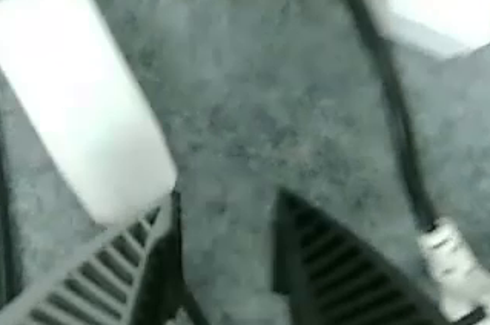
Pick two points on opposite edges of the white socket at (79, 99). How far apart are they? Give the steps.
True size ~ 2.3 cm
Endpoints: (32, 125), (131, 72)
Size in pixels = sqrt((131 - 32)**2 + (125 - 72)**2) = 112 px
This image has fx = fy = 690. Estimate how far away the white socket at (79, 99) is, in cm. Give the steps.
Distance = focal length * true size / size in pixels = 690 * 2.3 / 112 = 14.2 cm
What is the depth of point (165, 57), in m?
0.17
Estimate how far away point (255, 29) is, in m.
0.17
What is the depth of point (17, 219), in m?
0.16
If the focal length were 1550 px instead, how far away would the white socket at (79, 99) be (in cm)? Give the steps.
Distance = focal length * true size / size in pixels = 1550 * 2.3 / 112 = 31.8 cm
